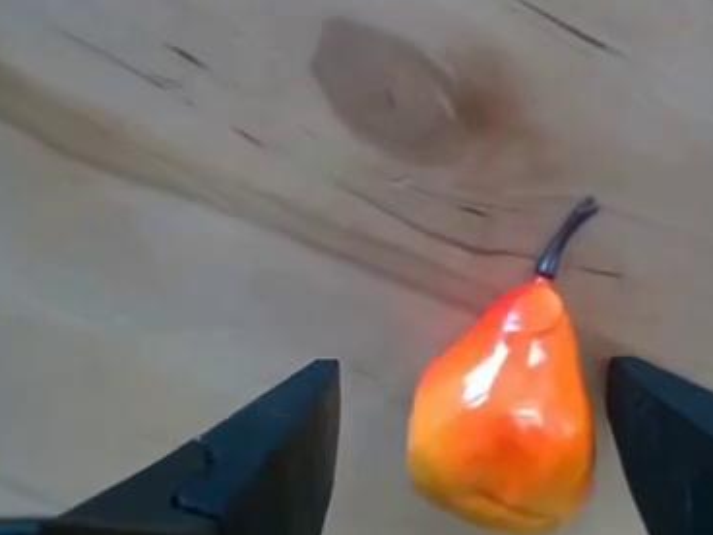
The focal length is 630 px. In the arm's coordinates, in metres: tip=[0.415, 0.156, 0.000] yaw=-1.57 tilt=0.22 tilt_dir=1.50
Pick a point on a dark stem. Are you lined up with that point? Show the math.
Dark stem: at (553, 256)
Spot straight below the gripper: (486, 379)
Gap right in the image ≈ 0.010 m
Gap up in the image ≈ 0.022 m
Image right, in the arm's axes = (cos(yaw), sin(yaw)) = (cos(-1.57), sin(-1.57)) = (0.001, -1.000)
Image up, in the arm's axes = (-sin(yaw), cos(yaw)) = (1.000, 0.001)
Move = gap right × image right + gap up × image up = 0.010 × (0.001, -1.000) + 0.022 × (1.000, 0.001) = (0.022, -0.010) m
Target = tip + move = (0.415, 0.156) + (0.022, -0.010) = (0.437, 0.146) m
Distance to move = √(0.022² + (-0.010)²) = 0.024 m
Lined up (within 0.02 m)? 0.024 ≥ 0.02, so no
